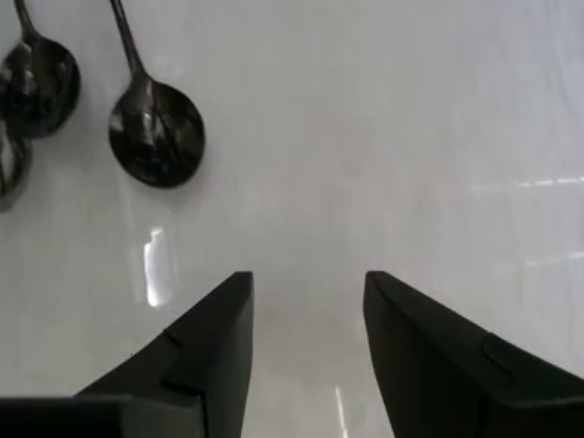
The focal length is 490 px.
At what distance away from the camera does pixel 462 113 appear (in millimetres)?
230

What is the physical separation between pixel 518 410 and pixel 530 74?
22.5cm

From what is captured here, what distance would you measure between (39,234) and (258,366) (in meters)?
0.102

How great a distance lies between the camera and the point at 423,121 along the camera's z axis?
0.226 m

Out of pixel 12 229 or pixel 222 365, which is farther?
pixel 12 229

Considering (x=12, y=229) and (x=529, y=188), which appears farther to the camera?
(x=529, y=188)

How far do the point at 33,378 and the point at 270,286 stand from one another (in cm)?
9.7

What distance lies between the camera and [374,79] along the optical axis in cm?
22.6

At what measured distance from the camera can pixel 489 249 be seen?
0.725 feet

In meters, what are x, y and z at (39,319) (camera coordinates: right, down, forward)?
(-0.098, 0.039, 0.186)

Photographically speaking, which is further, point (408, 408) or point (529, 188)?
point (529, 188)

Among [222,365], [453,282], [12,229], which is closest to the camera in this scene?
[222,365]

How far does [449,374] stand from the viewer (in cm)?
6.9

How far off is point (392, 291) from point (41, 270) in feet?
0.495

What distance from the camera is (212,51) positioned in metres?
0.216

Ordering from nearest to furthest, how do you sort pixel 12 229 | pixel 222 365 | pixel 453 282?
1. pixel 222 365
2. pixel 12 229
3. pixel 453 282

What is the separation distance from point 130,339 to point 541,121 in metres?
0.210

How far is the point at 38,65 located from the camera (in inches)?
7.35

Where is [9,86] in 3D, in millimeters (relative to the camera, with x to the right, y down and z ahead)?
(-108, -51, 182)

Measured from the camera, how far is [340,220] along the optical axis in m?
0.212

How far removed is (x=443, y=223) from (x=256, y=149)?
89 millimetres

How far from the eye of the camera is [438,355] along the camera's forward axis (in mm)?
72

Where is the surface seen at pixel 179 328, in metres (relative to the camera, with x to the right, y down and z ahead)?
(-0.018, 0.017, 0.076)
